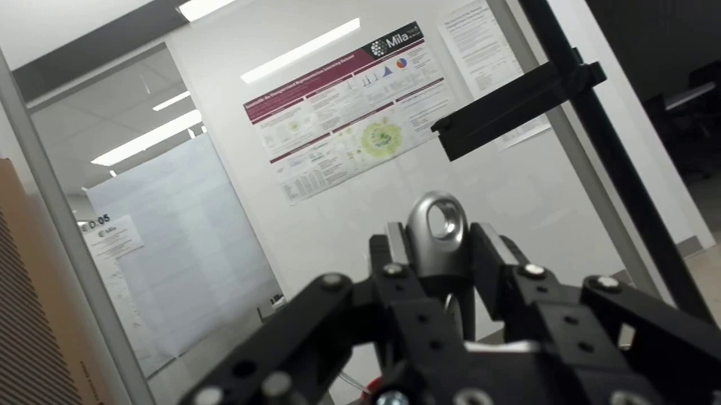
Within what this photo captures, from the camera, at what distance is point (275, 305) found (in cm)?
260.0

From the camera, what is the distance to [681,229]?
2.781 metres

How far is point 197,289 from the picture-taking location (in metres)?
2.601

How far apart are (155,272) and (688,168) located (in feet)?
15.251

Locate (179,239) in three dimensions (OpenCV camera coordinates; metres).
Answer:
(-1.131, 0.235, 2.595)

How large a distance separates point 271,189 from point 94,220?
1.110m

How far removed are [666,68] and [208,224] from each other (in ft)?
13.683

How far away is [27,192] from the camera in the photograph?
0.844 m

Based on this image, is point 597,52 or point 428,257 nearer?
point 428,257

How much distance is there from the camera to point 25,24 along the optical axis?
7.390 ft

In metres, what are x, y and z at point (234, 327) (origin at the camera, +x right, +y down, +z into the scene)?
(-0.788, 0.785, 2.603)

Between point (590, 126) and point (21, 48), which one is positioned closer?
point (590, 126)

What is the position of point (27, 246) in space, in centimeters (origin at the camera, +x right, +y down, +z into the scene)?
(-59.5, 7.9, 74.3)

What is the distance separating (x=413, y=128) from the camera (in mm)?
2652

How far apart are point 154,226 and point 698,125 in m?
4.743

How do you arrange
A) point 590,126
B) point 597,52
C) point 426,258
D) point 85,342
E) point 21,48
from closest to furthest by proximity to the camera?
point 426,258
point 590,126
point 85,342
point 21,48
point 597,52

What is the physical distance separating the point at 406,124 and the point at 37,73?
2.263 metres

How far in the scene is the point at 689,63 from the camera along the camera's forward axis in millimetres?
3770

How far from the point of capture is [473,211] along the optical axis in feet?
8.778

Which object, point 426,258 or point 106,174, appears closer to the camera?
point 426,258

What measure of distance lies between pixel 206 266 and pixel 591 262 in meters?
2.477

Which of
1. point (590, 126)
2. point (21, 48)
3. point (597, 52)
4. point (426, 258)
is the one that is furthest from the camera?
point (597, 52)

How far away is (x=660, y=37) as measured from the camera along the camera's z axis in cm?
377.0
